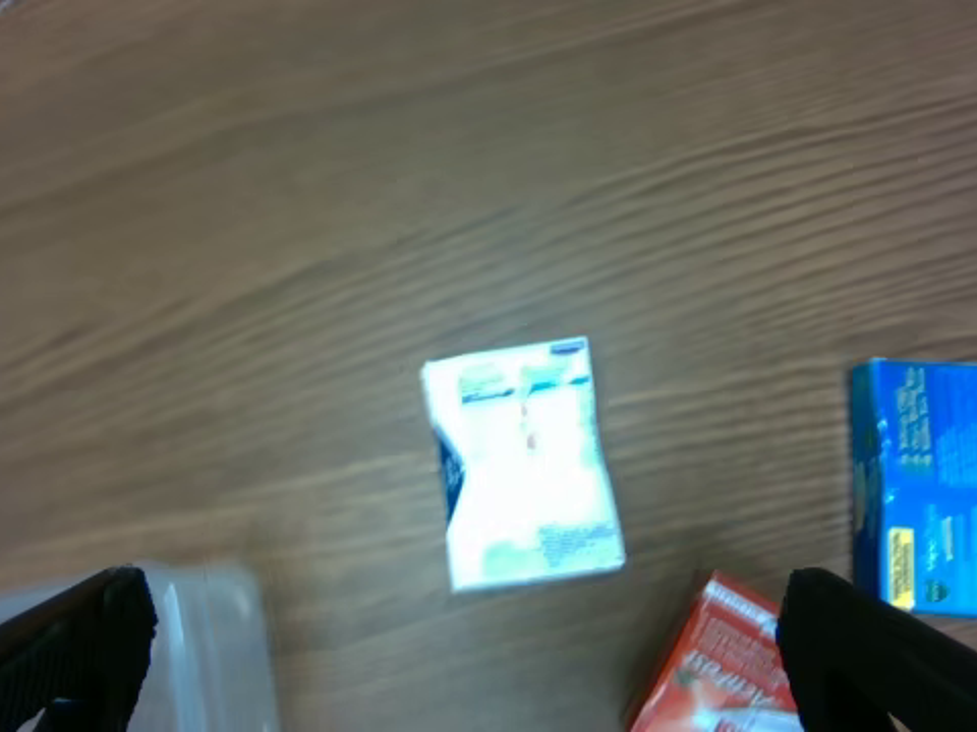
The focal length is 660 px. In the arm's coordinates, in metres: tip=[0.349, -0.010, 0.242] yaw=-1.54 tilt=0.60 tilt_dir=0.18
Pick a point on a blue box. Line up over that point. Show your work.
Blue box: at (965, 537)
Where the gripper would land: (504, 512)
Gap right in the picture ≈ 0.204 m
Gap up in the picture ≈ -0.009 m
Picture right, in the arm's axes = (cos(yaw), sin(yaw)) = (cos(-1.54), sin(-1.54)) = (0.031, -1.000)
Picture up, in the arm's axes = (-sin(yaw), cos(yaw)) = (1.000, 0.031)
Move = gap right * picture right + gap up * picture up = 0.204 * (0.031, -1.000) + (-0.009) * (1.000, 0.031) = (-0.003, -0.204) m
Goal = tip + move = (0.349, -0.010) + (-0.003, -0.204) = (0.346, -0.214) m
Length of the move = sqrt((-0.003)^2 + (-0.204)^2) = 0.204 m
Lined up before the move (within 0.02 m)? 0.204 >= 0.02, so no
